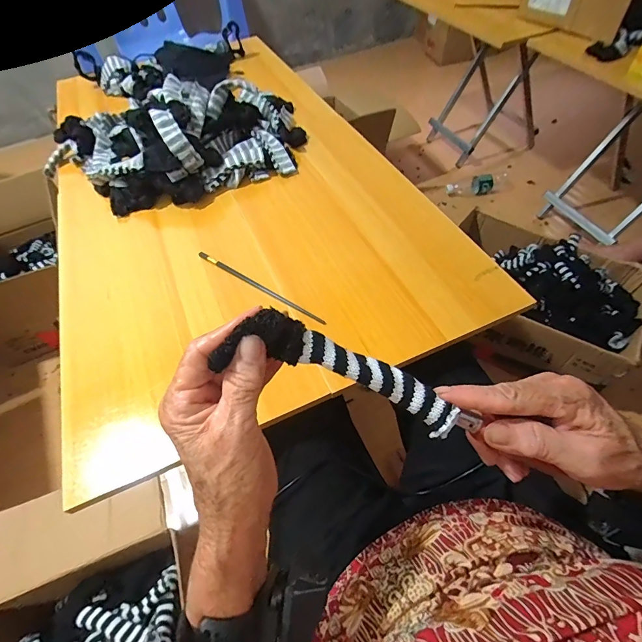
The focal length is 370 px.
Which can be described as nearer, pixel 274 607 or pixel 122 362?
pixel 274 607

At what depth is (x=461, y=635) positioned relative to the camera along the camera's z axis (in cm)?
22.8

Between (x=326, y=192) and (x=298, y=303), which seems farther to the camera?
(x=326, y=192)

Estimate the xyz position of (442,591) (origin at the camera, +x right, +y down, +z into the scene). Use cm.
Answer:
(9.2, 20.6, 27.8)

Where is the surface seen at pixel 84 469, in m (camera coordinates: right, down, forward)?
(-0.254, 0.159, 0.393)

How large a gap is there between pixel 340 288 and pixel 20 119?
89.31 inches

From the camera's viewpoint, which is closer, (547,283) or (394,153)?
(547,283)

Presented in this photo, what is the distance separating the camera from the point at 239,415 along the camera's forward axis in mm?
210

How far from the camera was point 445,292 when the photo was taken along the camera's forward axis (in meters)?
0.50

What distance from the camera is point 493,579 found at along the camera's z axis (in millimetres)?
271

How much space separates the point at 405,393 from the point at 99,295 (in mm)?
489

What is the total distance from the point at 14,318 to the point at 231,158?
32.07 inches

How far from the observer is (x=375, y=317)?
485 mm

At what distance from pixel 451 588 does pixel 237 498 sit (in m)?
0.19

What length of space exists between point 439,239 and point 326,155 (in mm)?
311

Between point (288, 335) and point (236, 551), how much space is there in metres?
0.13

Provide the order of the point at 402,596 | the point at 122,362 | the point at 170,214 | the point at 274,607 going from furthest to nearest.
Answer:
1. the point at 170,214
2. the point at 122,362
3. the point at 402,596
4. the point at 274,607

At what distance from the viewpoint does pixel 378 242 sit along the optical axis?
1.847 feet

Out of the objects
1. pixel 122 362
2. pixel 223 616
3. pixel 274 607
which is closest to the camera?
pixel 223 616

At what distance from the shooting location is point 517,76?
1250mm

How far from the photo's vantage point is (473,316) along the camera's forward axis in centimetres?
47.4

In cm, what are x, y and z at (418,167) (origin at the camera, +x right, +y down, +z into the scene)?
(41.1, -64.6, 153.4)

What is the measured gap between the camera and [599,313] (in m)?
0.85
